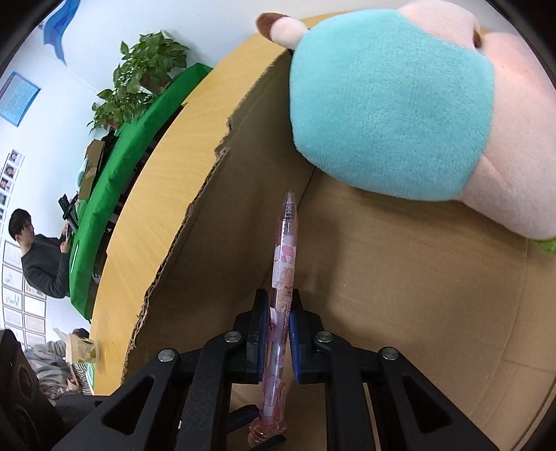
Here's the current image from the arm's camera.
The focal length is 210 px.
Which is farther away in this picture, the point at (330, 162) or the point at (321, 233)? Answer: the point at (321, 233)
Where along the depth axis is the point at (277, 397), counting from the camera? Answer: about 3.5 inches
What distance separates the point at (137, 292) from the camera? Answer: about 9.4 inches
